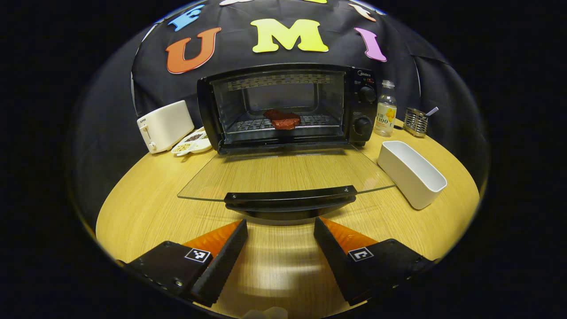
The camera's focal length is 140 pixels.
[INFO] true distance the small divided dish at (192, 144) to the spot at pixel (324, 119): 0.348 m
[INFO] depth of the small divided dish at (192, 144): 0.333 m
[INFO] distance between the white toaster at (164, 125) and the spot at pixel (213, 82): 0.274 m
[INFO] est. distance the spot at pixel (296, 258) to the spot at pixel (183, 238): 0.143 m
[INFO] the white toaster at (164, 125) range from camera: 0.309 m
[INFO] the spot at pixel (296, 56) distance to camera: 0.416 m
